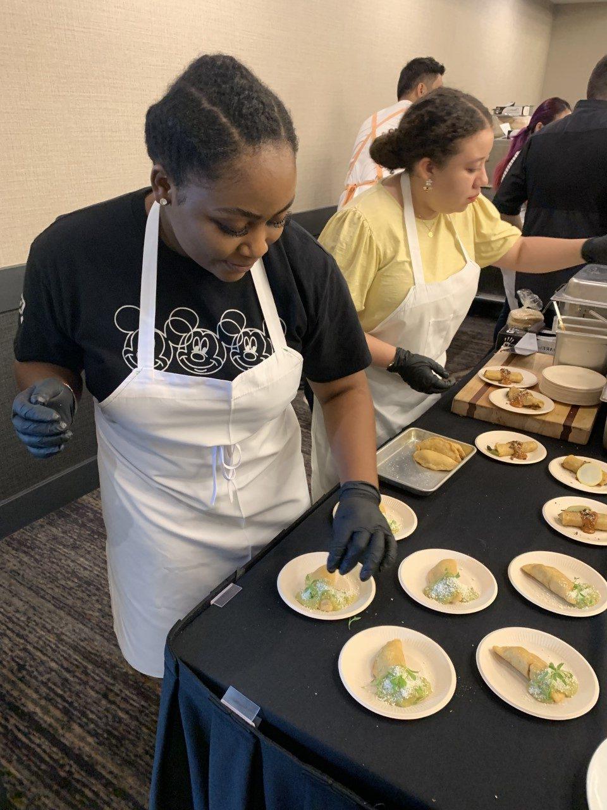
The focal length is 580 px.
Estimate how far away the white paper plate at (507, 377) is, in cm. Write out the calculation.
Edge pixels: (478, 376), (537, 377)
Actual size ≈ 17.4 cm
Size in the image = √((537 - 478)² + (377 - 376)²) = 59 px
Distance from the camera = focal length × actual size / size in the image = 580 × 17.4 / 59 = 171.1 cm
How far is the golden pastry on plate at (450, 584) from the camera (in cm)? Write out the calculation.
Edge pixels: (423, 593), (478, 593)
Actual size ≈ 9.3 cm
Size in the image = 478 - 423 = 55 px
Distance from the camera = focal length × actual size / size in the image = 580 × 9.3 / 55 = 98.1 cm
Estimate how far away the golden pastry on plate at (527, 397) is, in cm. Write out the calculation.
Edge pixels: (506, 396), (544, 402)
Actual size ≈ 10.3 cm
Size in the image = √((544 - 506)² + (402 - 396)²) = 38 px
Distance from the camera = focal length × actual size / size in the image = 580 × 10.3 / 38 = 157.2 cm
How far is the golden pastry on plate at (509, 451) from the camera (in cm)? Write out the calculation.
Edge pixels: (486, 447), (537, 448)
Actual size ≈ 12.3 cm
Size in the image = √((537 - 486)² + (448 - 447)²) = 51 px
Distance from the camera = focal length × actual size / size in the image = 580 × 12.3 / 51 = 139.9 cm
